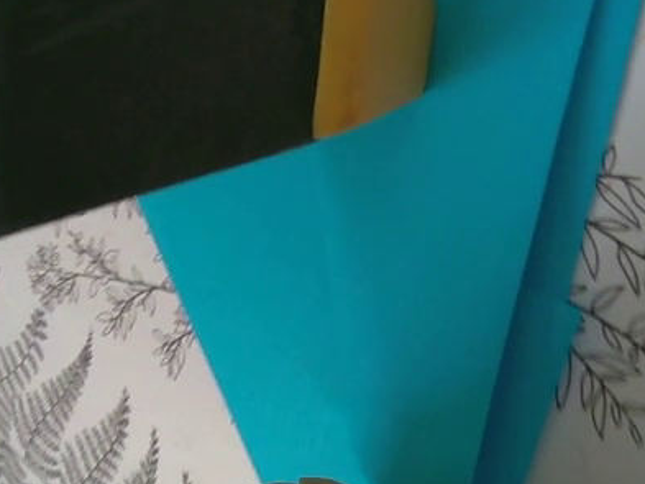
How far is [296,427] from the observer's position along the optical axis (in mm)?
119

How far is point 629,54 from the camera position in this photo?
8.5 cm

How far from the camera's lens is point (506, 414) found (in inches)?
3.79

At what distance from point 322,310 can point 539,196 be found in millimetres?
42

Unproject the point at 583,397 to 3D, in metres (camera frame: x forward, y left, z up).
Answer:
(0.090, -0.036, -0.022)

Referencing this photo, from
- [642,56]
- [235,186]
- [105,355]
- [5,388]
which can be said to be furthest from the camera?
[5,388]

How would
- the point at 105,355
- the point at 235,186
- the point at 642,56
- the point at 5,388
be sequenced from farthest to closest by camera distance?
the point at 5,388 → the point at 105,355 → the point at 235,186 → the point at 642,56

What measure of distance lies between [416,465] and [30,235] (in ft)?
0.397

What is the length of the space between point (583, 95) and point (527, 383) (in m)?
0.041

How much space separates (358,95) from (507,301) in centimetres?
4.2

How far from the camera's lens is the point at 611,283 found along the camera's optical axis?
87 millimetres

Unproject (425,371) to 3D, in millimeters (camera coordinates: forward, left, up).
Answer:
(103, -16, -21)

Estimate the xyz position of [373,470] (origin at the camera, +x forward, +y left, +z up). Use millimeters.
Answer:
(110, -9, -39)

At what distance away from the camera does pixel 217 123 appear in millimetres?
62

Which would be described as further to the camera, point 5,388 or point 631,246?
point 5,388

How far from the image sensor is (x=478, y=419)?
0.098 meters

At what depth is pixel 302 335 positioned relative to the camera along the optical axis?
0.117 metres

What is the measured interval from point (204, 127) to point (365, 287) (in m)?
0.054

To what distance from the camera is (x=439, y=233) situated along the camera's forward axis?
0.100 meters

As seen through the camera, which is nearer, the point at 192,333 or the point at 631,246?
the point at 631,246

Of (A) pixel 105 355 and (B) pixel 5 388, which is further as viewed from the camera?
(B) pixel 5 388

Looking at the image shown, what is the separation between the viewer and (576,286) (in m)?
0.090

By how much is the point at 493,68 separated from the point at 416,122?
0.045 ft
